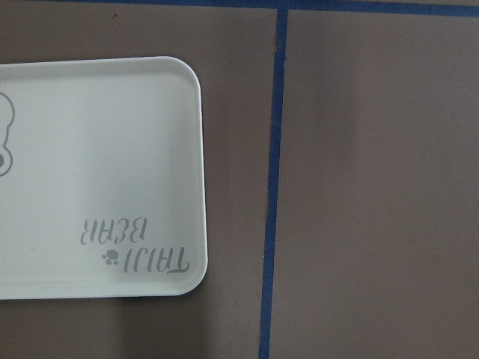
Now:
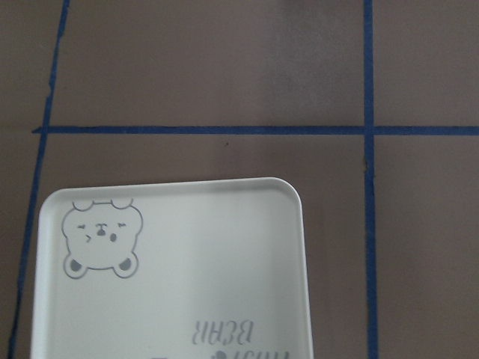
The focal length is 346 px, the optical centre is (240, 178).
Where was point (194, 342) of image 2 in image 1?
[83, 242]
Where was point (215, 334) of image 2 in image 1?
[106, 233]
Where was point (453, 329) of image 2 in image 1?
[351, 220]
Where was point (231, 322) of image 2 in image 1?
[123, 220]
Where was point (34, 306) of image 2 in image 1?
out of view
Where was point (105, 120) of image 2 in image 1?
out of view
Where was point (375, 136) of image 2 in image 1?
[289, 11]
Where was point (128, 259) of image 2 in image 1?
[0, 155]
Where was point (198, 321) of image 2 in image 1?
[86, 221]
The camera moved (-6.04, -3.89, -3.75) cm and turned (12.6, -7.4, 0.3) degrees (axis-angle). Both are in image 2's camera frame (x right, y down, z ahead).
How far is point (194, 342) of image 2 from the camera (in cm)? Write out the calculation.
Same point in image 1: (83, 242)
Lens distortion: small
Corrected for the turn = (83, 242) rotated by (-12.6, 7.4, -0.3) degrees = (126, 321)
Disparity in x = 126 - 194 = -68 px
Pixels from centre = 126 - 240 = -114 px
Depth = (focal length × move right - pixels from centre × move ahead) / disparity = (346 × (-6.04) - (-114) × (-3.75)) / (-68) = (-2089.84 - 427.5) / (-68) = -2517.34 / (-68) = 37.0 cm
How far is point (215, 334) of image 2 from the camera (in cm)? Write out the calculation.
Same point in image 1: (106, 233)
Lens distortion: small
Corrected for the turn = (106, 233) rotated by (-12.6, 7.4, -0.3) degrees = (149, 312)
Disparity in x = 149 - 215 = -66 px
Pixels from centre = 149 - 240 = -91 px
Depth = (focal length × move right - pixels from centre × move ahead) / disparity = (346 × (-6.04) - (-91) × (-3.75)) / (-66) = (-2089.84 - 341.25) / (-66) = -2431.09 / (-66) = 36.8 cm
